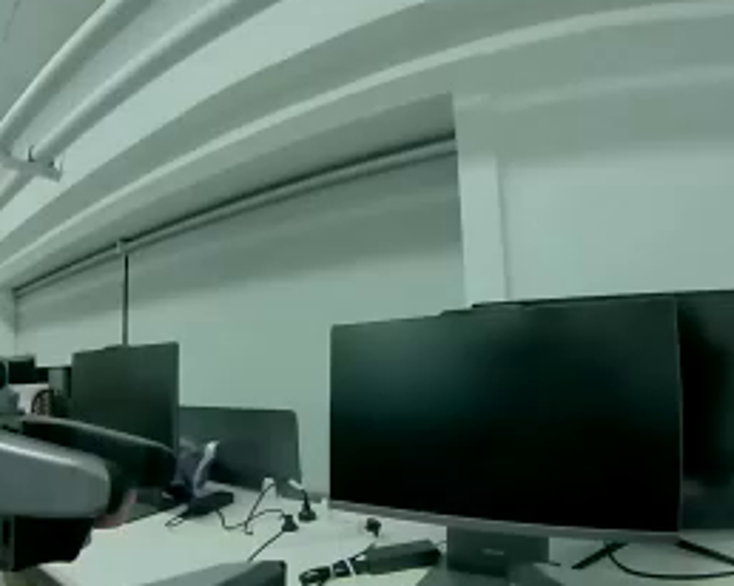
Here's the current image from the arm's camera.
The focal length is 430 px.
Point (155, 44) is farther from the camera than point (507, 149) by 0.16 meters.
In camera coordinates, point (243, 35) has a depth of 1.36 meters.
The camera is separated from point (35, 86) by 1.21 meters.
Going straight from point (243, 35) to point (587, 177) covers 1.18 meters.
